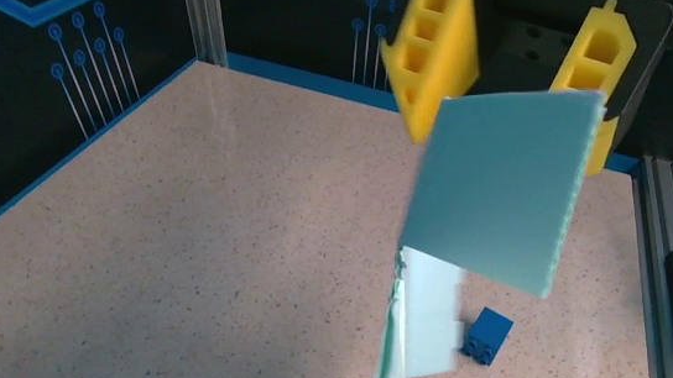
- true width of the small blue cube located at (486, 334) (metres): 0.031
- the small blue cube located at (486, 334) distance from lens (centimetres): 45.0
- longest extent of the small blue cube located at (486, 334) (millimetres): 47
